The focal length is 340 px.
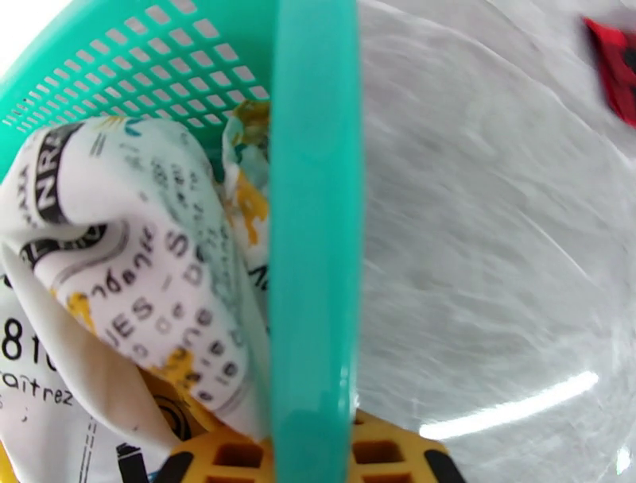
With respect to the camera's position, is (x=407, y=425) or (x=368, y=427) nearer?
(x=368, y=427)

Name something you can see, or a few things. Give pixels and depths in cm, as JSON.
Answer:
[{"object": "teal basket", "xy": [313, 198], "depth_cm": 5.1}, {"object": "white print garment", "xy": [120, 254], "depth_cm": 5.6}]

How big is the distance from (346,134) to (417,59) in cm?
13.4

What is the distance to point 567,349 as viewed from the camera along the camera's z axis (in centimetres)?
13.2

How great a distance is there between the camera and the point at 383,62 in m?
0.15

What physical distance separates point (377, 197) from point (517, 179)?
7.3cm

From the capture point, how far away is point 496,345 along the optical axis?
0.473 ft

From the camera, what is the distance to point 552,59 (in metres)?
0.12

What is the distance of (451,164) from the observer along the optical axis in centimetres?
14.5

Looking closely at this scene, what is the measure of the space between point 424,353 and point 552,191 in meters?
0.11

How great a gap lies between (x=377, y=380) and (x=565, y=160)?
0.15m

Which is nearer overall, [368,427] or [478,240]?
[368,427]

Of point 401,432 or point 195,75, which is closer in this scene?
point 401,432

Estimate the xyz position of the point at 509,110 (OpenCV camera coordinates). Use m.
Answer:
(0.101, -0.070, 0.134)

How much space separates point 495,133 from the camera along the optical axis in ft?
0.45

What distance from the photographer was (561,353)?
0.13m

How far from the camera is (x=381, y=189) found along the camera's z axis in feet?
0.51

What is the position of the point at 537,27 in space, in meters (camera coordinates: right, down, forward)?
(0.133, -0.130, 0.121)
